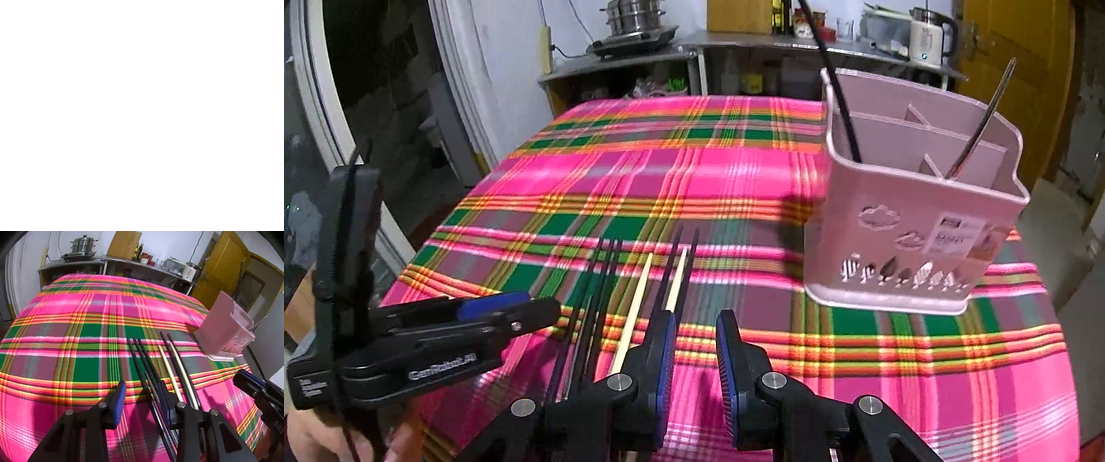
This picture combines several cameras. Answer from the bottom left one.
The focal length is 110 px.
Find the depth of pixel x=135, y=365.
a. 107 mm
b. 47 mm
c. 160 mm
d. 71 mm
c
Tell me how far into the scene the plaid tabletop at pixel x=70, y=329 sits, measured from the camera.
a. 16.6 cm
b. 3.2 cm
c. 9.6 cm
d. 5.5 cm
a
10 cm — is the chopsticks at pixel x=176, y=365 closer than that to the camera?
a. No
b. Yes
a
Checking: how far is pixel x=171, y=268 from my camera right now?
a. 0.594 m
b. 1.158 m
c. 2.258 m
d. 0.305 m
b
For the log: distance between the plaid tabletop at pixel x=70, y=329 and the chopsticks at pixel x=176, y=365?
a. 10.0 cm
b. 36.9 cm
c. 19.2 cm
c
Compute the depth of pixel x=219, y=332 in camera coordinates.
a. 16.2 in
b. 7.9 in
b
